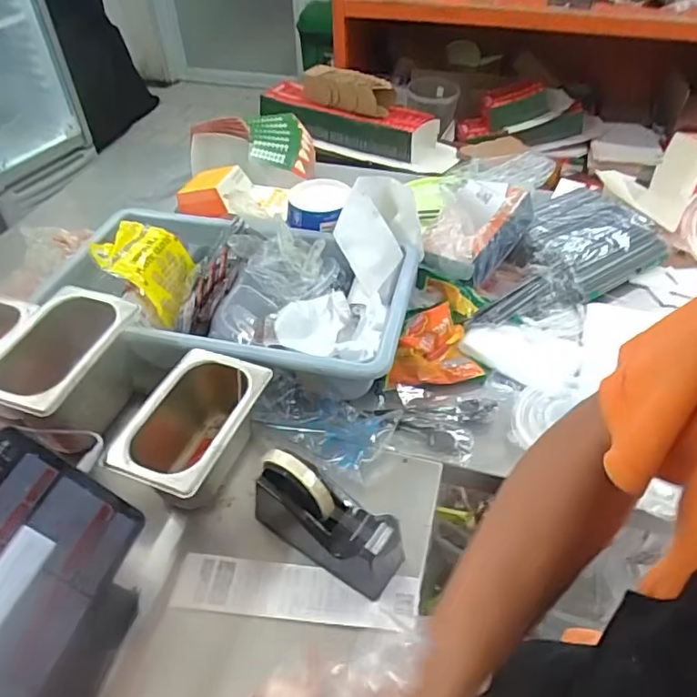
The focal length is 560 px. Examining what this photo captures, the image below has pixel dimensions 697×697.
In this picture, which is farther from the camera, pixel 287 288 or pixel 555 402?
pixel 287 288

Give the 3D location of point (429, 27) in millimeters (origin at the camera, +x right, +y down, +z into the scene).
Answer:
(317, -1247, 2167)

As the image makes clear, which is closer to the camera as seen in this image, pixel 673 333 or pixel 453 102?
pixel 673 333

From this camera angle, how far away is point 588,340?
0.763 m

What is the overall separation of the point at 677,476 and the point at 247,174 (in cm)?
86.6

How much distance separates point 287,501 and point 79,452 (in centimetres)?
27.5

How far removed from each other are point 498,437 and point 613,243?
1.330 ft

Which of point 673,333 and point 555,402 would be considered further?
point 555,402

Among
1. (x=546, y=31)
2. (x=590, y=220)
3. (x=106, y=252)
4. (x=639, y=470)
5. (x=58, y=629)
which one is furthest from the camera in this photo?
(x=546, y=31)

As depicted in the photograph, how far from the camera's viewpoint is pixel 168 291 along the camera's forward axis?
2.580 ft

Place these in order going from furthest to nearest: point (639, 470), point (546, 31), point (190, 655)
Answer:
1. point (546, 31)
2. point (190, 655)
3. point (639, 470)

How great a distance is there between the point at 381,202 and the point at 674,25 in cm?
178.4

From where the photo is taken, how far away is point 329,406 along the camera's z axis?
2.316 feet

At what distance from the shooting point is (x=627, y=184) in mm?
1122

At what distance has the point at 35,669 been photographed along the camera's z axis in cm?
45.6

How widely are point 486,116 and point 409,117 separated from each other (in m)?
0.566

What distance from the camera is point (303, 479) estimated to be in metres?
0.535

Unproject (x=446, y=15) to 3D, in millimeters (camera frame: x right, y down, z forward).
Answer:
(356, -1213, 2028)

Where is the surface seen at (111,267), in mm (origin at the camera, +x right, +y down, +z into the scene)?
(-316, -107, 744)

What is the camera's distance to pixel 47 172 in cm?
199.5

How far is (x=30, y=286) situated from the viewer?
2.584 feet

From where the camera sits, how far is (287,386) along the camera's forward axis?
2.274 ft

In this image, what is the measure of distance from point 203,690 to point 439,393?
1.378 feet
